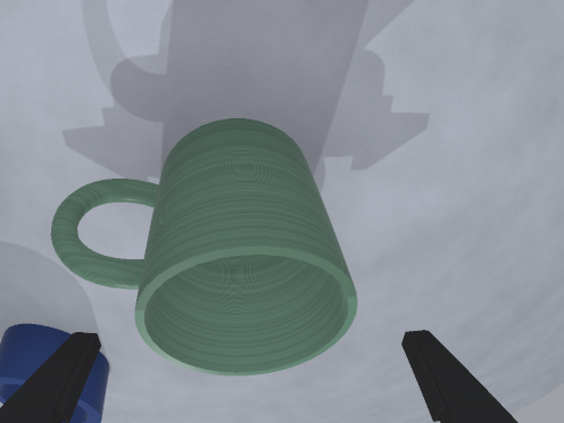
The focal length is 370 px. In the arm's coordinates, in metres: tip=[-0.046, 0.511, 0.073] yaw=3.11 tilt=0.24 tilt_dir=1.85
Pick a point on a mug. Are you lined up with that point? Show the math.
Mug: pixel (216, 216)
Where the gripper would land: (236, 182)
Error right in the image ≈ -0.008 m
Error up in the image ≈ 0.030 m, ignoring height (the point only appears below the landing spot because of the viewpoint)
Image right, in the arm's axes = (cos(yaw), sin(yaw)) = (cos(3.11), sin(3.11)) = (-1.000, 0.032)
Image up, in the arm's axes = (-sin(yaw), cos(yaw)) = (-0.032, -1.000)
Move = error right · image right + error up · image up = -0.008 · (-1.000, 0.032) + 0.030 · (-0.032, -1.000) = (0.007, -0.030) m
Target = tip + move = (-0.046, 0.511) + (0.007, -0.030) = (-0.039, 0.481) m
Distance to move = √(0.007² + (-0.030)²) = 0.031 m
Lined up (within 0.02 m)? 0.031 ≥ 0.02, so no
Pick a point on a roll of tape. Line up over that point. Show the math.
Roll of tape: pixel (28, 355)
Where the gripper would land: (236, 182)
Error right in the image ≈ -0.152 m
Error up in the image ≈ -0.121 m
Image right, in the arm's axes = (cos(yaw), sin(yaw)) = (cos(3.11), sin(3.11)) = (-1.000, 0.032)
Image up, in the arm's axes = (-sin(yaw), cos(yaw)) = (-0.032, -1.000)
Move = error right · image right + error up · image up = -0.152 · (-1.000, 0.032) + (-0.121) · (-0.032, -1.000) = (0.156, 0.116) m
Target = tip + move = (-0.046, 0.511) + (0.156, 0.116) = (0.110, 0.627) m
Distance to move = √(0.156² + 0.116²) = 0.194 m
Lined up already (within 0.02 m)? 0.194 ≥ 0.02, so no
